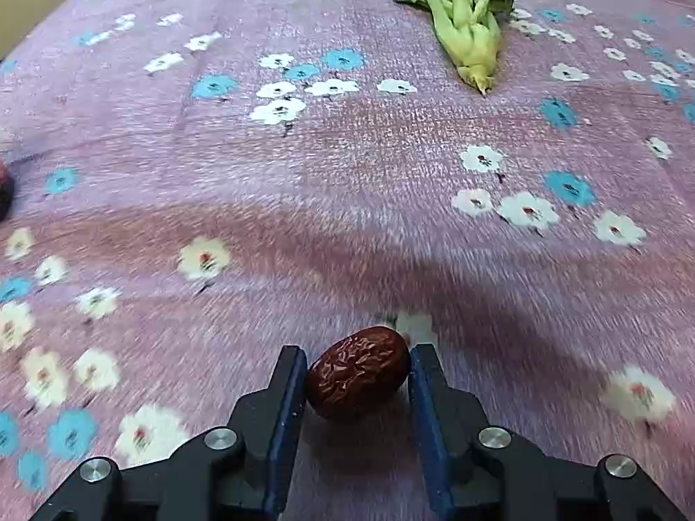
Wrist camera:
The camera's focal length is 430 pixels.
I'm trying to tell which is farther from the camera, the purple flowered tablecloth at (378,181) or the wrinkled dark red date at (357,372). purple flowered tablecloth
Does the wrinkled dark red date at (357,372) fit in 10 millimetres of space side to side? no
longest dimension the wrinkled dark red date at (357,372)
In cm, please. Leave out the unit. 3.2
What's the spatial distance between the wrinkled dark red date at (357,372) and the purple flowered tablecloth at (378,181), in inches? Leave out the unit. 3.6
